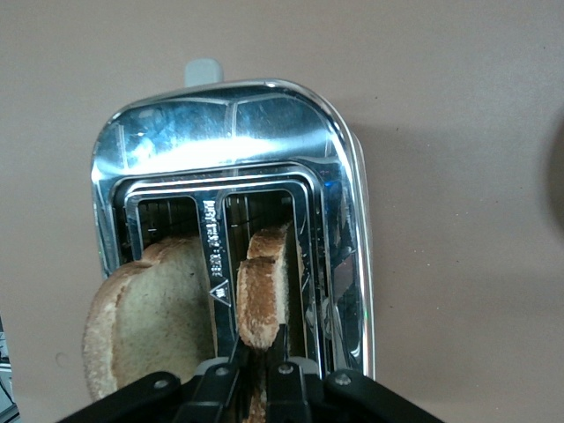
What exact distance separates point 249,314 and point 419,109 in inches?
10.20

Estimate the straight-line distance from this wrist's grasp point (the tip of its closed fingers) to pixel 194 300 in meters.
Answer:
0.051

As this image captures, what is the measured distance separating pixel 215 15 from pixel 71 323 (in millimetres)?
418

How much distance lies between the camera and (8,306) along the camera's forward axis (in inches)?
18.38

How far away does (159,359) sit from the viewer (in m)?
0.174

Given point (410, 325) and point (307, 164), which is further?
point (410, 325)

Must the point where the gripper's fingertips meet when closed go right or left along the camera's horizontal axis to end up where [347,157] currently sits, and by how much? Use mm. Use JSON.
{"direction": "right", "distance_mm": 39}

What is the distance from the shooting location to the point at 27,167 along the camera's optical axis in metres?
0.424

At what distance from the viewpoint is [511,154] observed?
0.984 feet

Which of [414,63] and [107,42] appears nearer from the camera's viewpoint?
[414,63]

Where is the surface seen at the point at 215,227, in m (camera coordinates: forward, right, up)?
(0.176, -0.036, -0.006)

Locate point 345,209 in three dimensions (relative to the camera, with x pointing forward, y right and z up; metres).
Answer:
(0.160, 0.029, 0.003)

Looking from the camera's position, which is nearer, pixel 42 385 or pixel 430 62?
pixel 430 62

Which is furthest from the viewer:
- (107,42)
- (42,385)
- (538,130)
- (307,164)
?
(42,385)

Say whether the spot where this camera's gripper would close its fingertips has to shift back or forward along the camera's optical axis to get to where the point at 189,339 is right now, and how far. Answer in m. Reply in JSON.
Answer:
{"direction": "forward", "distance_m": 0.025}

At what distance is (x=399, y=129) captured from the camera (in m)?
0.318

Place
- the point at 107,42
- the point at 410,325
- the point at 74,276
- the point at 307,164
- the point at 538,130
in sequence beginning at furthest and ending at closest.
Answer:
the point at 74,276, the point at 107,42, the point at 410,325, the point at 538,130, the point at 307,164

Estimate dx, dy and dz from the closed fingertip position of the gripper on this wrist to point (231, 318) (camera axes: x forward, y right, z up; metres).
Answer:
(0.019, -0.018, 0.007)

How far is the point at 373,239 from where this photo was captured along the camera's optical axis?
338 mm

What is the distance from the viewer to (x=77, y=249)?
42.6cm

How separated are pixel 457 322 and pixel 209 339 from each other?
25.5 cm

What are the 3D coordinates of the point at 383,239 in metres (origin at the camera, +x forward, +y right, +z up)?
(0.337, 0.098, -0.024)

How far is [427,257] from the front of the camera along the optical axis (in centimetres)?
33.0

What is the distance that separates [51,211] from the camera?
42.5cm

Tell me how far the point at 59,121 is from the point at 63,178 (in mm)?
68

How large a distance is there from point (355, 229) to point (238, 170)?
0.207ft

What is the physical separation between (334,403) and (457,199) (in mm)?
266
